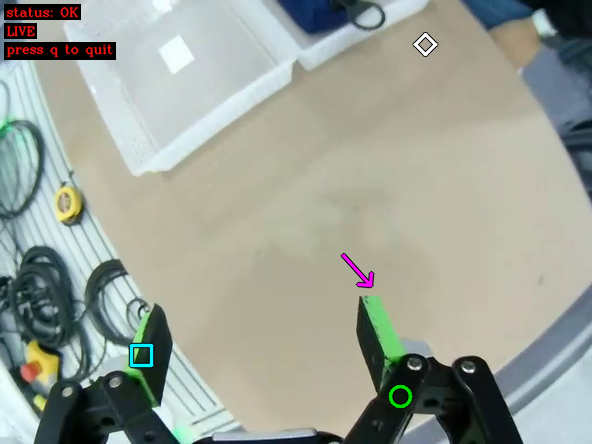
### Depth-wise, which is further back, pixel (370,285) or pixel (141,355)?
pixel (370,285)

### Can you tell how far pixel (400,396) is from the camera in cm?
8.5cm

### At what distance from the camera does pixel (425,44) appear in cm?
33.9cm

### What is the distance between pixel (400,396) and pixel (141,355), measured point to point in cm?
8.8cm

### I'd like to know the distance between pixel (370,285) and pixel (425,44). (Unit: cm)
29.5cm

